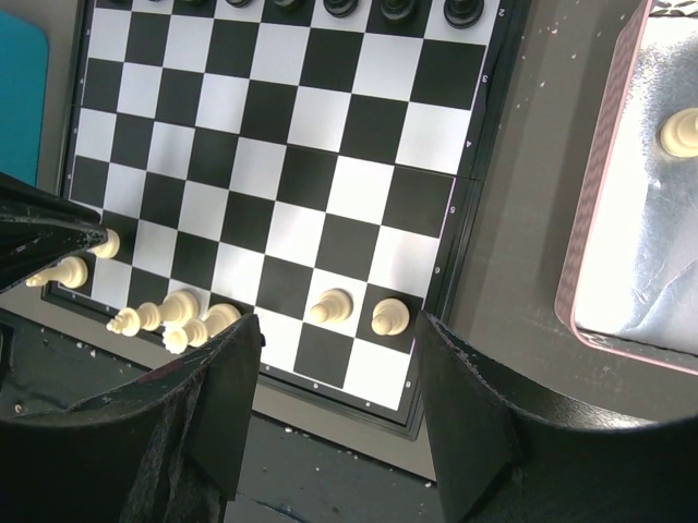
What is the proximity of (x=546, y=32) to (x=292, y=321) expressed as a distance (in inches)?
8.95

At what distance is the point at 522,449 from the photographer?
6.3 centimetres

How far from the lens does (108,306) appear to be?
0.325 meters

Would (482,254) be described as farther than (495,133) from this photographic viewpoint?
Yes

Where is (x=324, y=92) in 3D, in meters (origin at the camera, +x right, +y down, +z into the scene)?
(-0.015, -0.105, 0.259)

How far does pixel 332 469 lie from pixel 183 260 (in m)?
0.178

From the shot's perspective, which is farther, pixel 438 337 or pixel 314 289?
pixel 314 289

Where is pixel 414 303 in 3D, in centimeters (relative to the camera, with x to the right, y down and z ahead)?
(3.9, 2.2, 25.1)

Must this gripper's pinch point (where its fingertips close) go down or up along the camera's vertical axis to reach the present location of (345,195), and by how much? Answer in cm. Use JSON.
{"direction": "up", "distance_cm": 6.2}

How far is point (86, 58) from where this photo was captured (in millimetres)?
316

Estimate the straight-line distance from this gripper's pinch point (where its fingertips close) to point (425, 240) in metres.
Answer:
0.114

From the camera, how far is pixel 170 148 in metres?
0.297

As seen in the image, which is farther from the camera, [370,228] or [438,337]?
[370,228]

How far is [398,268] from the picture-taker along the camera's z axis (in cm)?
25.2

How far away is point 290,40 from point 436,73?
9.5 cm

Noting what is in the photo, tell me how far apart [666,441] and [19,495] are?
64mm

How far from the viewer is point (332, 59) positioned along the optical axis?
10.09 inches

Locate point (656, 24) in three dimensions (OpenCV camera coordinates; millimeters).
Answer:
(160, -126, 221)

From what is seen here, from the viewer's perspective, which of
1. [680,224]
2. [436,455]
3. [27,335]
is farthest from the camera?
[27,335]

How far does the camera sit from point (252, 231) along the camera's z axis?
0.280 meters

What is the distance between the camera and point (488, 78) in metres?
0.230

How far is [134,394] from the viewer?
0.079m

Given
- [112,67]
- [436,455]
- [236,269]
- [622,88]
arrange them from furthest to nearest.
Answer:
[112,67] > [236,269] > [622,88] > [436,455]

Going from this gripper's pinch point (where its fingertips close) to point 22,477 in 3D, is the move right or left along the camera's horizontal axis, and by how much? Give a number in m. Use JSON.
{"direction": "left", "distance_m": 0.029}

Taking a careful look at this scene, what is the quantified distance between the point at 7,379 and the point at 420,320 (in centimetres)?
42.8

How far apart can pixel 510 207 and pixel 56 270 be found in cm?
32.0

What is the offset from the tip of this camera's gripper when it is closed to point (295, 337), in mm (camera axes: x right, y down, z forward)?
(-31, 26, 127)
